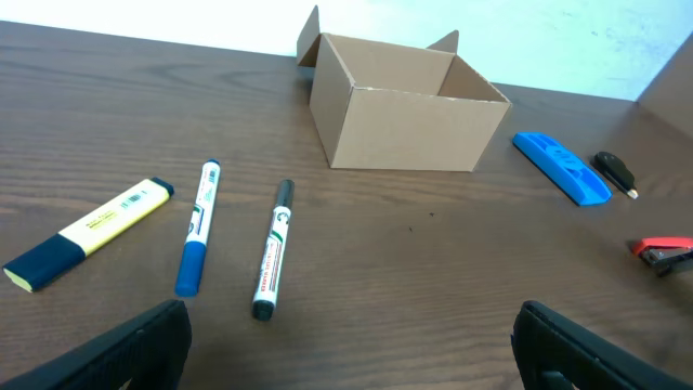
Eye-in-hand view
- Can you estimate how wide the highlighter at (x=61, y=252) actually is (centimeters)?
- 2.6cm.
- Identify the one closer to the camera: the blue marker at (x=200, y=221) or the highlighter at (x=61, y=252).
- The highlighter.
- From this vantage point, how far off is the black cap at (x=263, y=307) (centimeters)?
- 23.7cm.
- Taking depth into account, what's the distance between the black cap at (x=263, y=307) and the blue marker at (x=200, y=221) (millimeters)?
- 88mm.
